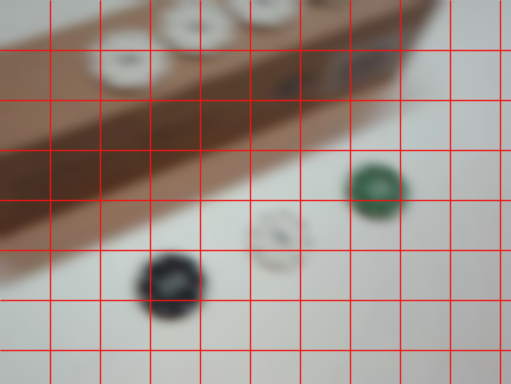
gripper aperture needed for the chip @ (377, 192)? 40 mm
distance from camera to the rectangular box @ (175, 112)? 276 mm
